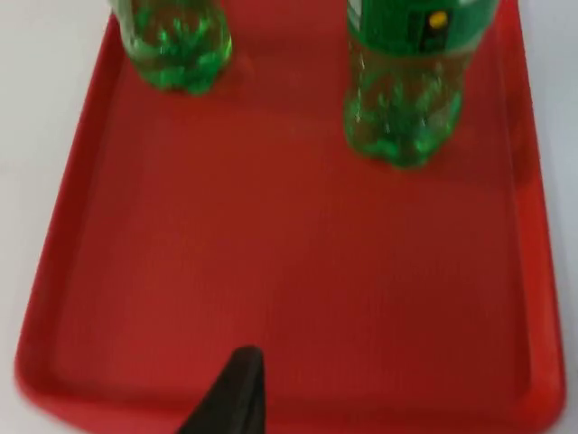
**Question:** What depth would a depth sensor at the camera report for the spot at pixel x=334, y=100? Use cm.
**Answer:** 34

**Question:** What depth would a depth sensor at the camera report for the spot at pixel x=231, y=26? Use cm.
**Answer:** 37

**Question:** What depth would a depth sensor at the camera report for the spot at pixel x=179, y=53? Use cm.
**Answer:** 32

**Question:** What depth would a depth sensor at the camera report for the spot at pixel x=320, y=155? Use cm.
**Answer:** 32

**Question:** What depth would a depth sensor at the camera report for the spot at pixel x=399, y=55? Use cm.
**Answer:** 23

**Question:** What depth would a depth sensor at the camera report for the spot at pixel x=407, y=57? Use cm.
**Answer:** 23

**Question:** Quick one: depth of the spot at pixel x=191, y=183? Use cm.
**Answer:** 32

**Question:** Tell me how far it is between the spot at pixel x=334, y=100 and the spot at pixel x=191, y=183. Use cm.
**Answer:** 10

